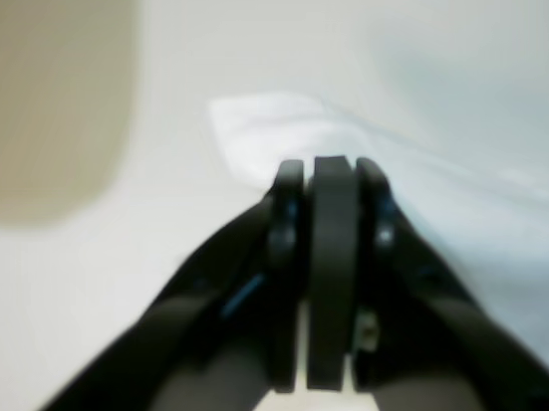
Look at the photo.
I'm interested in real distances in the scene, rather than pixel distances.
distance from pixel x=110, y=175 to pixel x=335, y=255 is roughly 19.3 cm
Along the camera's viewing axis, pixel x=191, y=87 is 27.5 cm out.
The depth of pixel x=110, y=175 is 26.7 cm.
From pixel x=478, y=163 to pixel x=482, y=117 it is 2.3 cm.
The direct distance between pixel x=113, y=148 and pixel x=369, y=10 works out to 14.4 cm.
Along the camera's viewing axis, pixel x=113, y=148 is 27.1 cm out.
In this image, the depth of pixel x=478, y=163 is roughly 23.8 cm.
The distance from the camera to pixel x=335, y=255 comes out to 9.7 cm.
